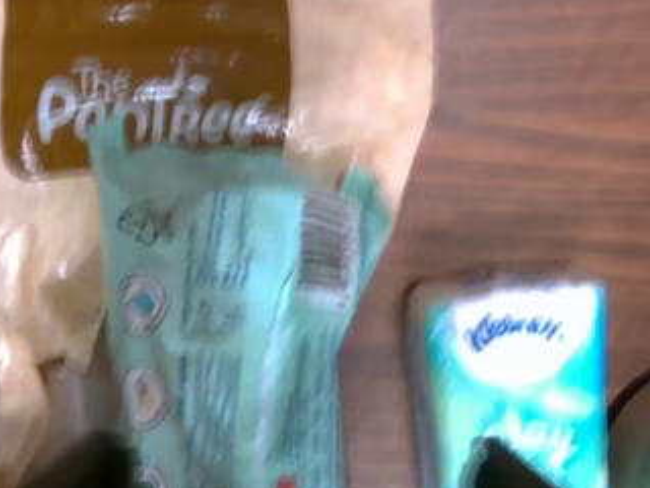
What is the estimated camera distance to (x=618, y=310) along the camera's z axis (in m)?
0.211

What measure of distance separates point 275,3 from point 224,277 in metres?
0.073

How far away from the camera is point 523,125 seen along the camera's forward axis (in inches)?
7.80

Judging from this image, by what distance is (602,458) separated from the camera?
191 mm

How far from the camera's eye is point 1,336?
19.4 cm

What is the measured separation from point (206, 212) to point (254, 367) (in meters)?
0.037

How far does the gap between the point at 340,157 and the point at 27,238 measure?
3.24 inches

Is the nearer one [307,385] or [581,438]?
[307,385]

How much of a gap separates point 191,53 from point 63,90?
32 millimetres

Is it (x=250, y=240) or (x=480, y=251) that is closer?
(x=250, y=240)

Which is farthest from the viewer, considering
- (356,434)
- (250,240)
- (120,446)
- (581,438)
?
(356,434)

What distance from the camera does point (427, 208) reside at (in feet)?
0.657

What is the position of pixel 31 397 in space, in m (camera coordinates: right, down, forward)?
(-0.090, 0.047, 0.198)

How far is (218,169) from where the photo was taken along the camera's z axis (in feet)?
0.522

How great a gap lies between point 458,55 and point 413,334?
82 millimetres

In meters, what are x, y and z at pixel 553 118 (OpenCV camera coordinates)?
(0.068, -0.037, 0.198)

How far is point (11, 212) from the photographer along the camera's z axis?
0.152 meters

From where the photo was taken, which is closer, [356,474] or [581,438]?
[581,438]

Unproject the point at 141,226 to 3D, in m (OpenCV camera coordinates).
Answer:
(-0.040, -0.004, 0.141)

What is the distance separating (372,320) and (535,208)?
6.0cm

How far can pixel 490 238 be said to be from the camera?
20.3 cm

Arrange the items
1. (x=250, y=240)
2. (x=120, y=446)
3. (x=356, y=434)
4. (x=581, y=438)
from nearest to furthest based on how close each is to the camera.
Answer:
1. (x=120, y=446)
2. (x=250, y=240)
3. (x=581, y=438)
4. (x=356, y=434)

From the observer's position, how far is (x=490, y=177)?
200 mm
